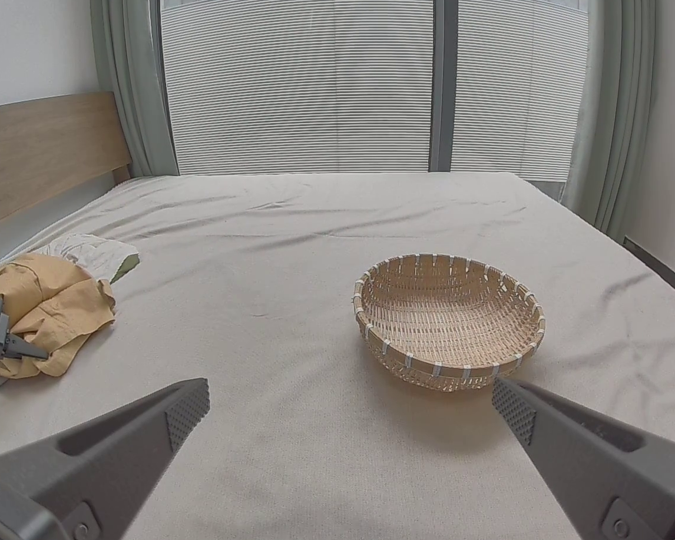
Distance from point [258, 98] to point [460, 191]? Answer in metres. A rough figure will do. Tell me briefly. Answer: Straight-line distance, point [460, 191] to point [258, 98]: 1.04 metres.
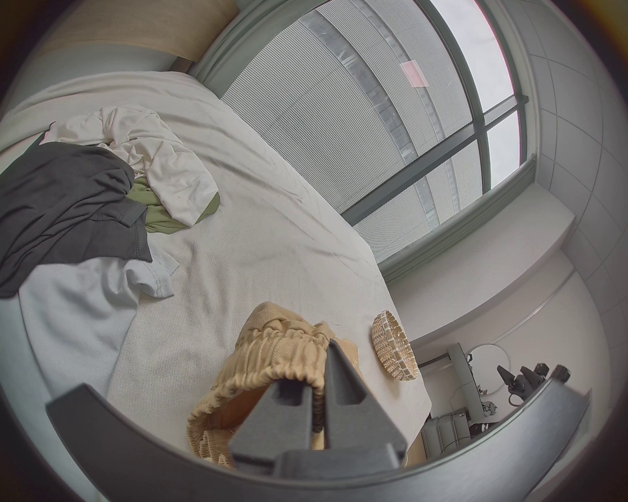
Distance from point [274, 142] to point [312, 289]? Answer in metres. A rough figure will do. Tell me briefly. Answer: Straight-line distance, point [312, 289] to point [274, 142]: 1.06 metres.
